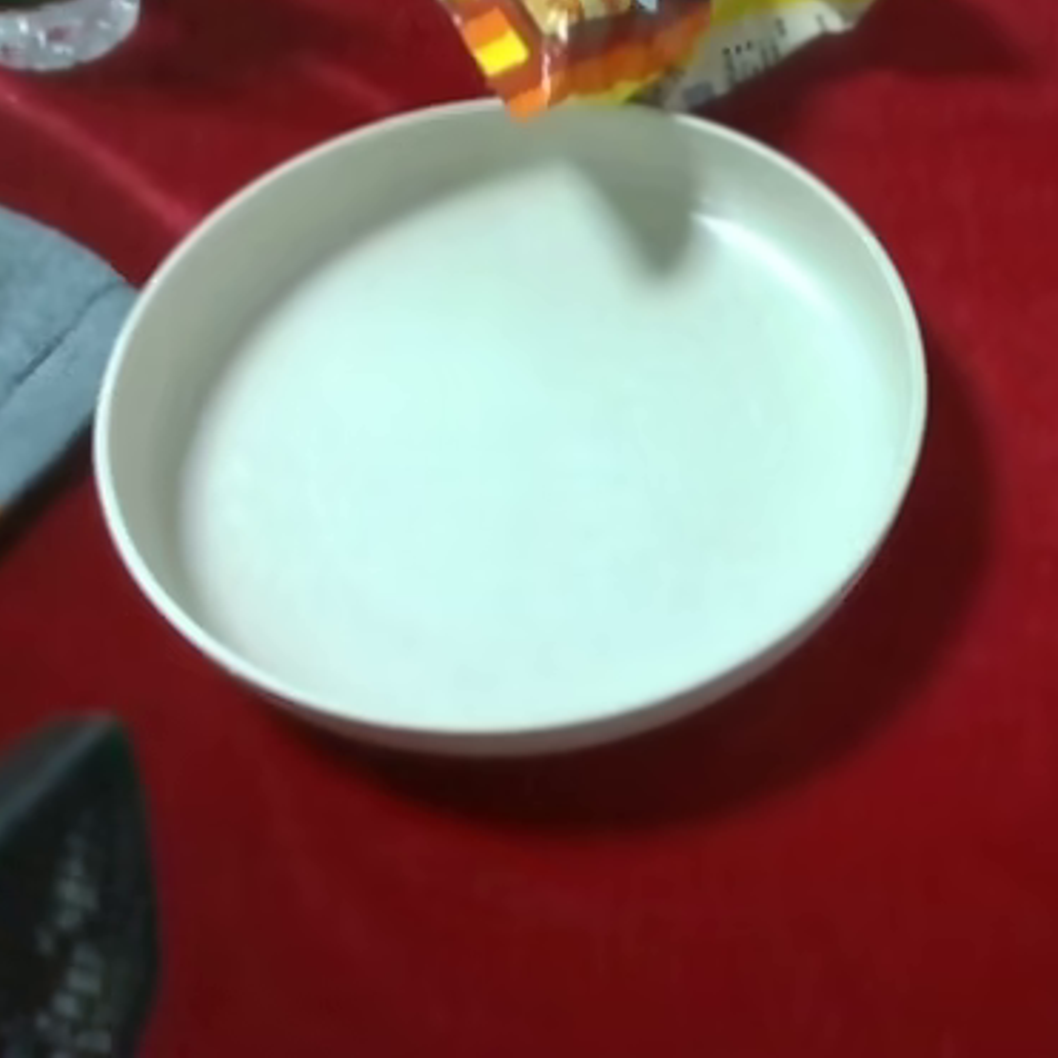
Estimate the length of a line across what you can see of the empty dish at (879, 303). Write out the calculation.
Real size ≈ 20.4 cm
Edges: (98, 409), (919, 446)
Apparent size = √((919 − 98)² + (446 − 409)²) = 822 px
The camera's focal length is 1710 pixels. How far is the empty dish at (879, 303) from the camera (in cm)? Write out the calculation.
Distance from the camera = focal length × real size ÷ apparent size = 1710 × 20.4 ÷ 822 = 42.4 cm
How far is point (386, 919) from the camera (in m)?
0.381
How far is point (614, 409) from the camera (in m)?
0.469
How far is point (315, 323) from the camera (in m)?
0.490
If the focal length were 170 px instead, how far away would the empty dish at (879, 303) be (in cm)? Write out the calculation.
Distance from the camera = focal length × real size ÷ apparent size = 170 × 20.4 ÷ 822 = 4.2 cm
